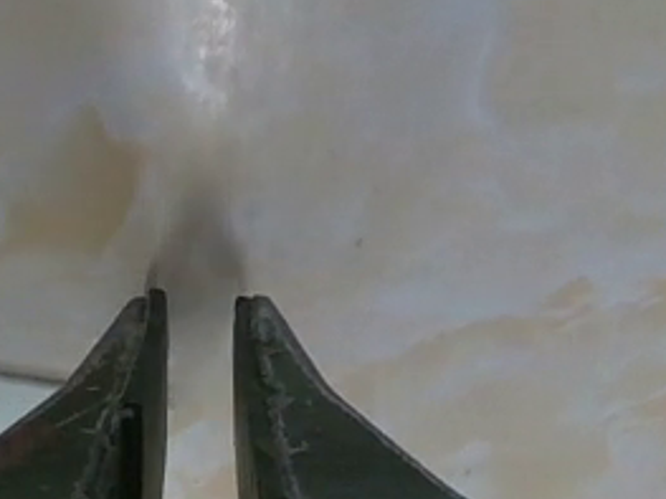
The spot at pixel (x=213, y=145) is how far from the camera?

14.1 centimetres

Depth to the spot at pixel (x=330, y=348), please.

16.5 centimetres

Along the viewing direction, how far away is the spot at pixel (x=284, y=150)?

14.4 centimetres

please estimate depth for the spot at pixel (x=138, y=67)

13.1 centimetres

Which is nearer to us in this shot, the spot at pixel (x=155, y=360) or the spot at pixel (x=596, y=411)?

The spot at pixel (x=155, y=360)

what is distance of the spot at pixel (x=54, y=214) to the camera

13.9 centimetres

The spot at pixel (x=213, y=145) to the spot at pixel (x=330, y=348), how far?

4.0 centimetres

